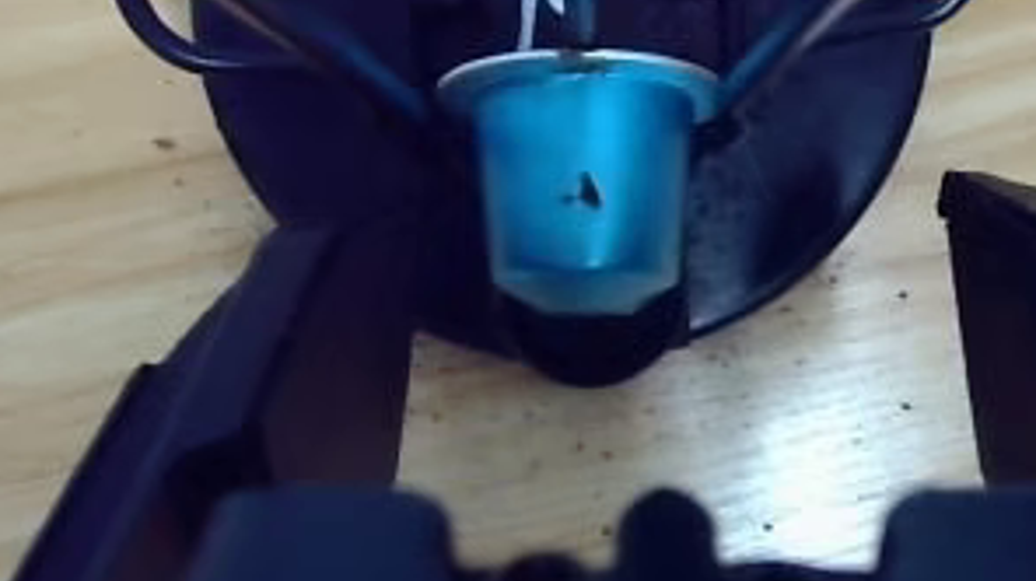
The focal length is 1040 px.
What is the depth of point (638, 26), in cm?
15.7
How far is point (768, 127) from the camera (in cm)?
15.9
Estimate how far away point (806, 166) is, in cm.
15.9
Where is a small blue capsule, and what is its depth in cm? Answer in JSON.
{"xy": [582, 169], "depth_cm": 12.5}
